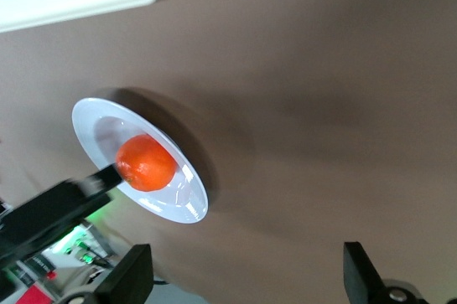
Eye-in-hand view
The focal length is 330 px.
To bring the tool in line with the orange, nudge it left.
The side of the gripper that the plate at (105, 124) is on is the left.
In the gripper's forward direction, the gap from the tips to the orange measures 225 millimeters.
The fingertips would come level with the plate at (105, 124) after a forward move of 268 millimeters.
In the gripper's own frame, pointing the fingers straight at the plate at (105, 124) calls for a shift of 203 millimeters to the left and 36 millimeters up.
